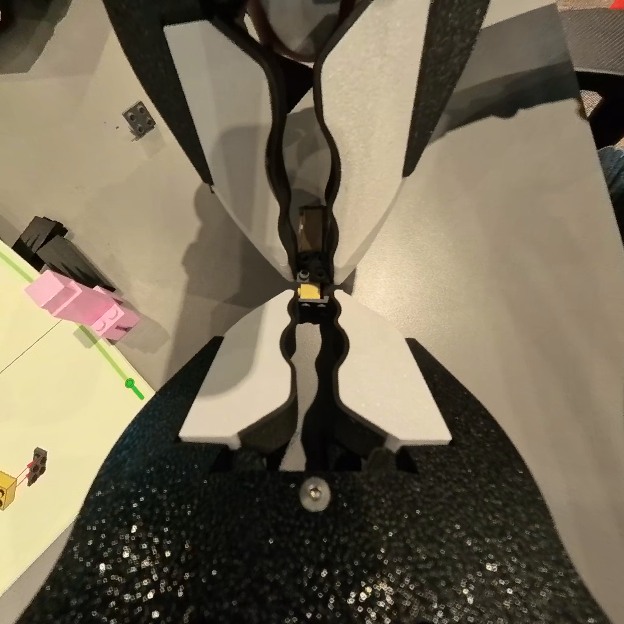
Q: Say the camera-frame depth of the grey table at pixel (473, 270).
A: roughly 0.150 meters
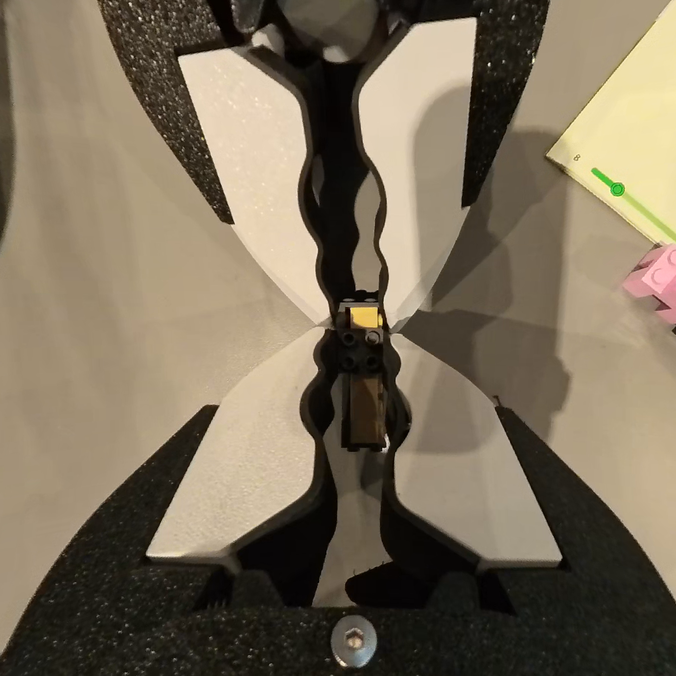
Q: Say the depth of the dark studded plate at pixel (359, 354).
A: roughly 0.139 meters
